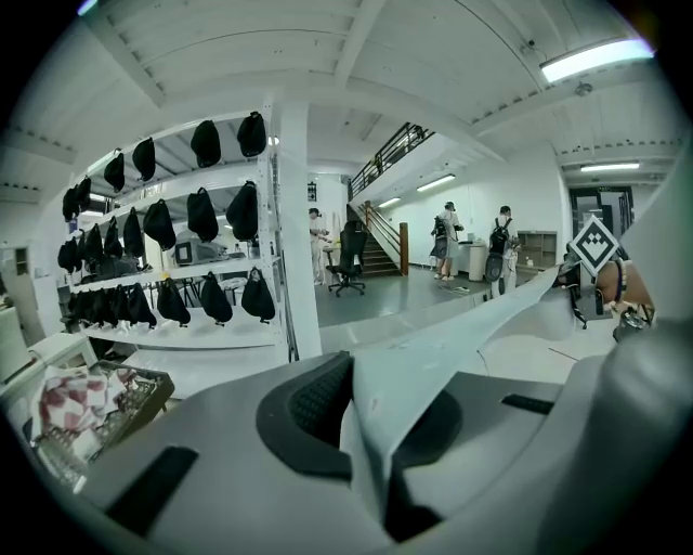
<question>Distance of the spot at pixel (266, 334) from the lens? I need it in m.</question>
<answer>0.826</answer>
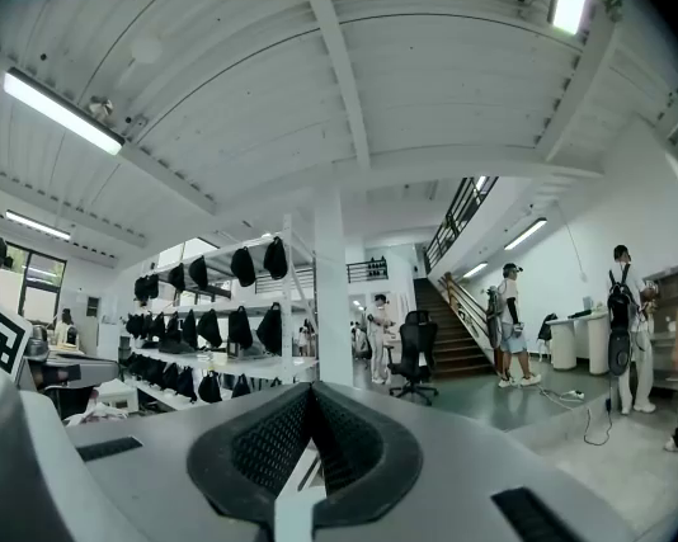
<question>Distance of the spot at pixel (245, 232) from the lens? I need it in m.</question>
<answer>5.897</answer>
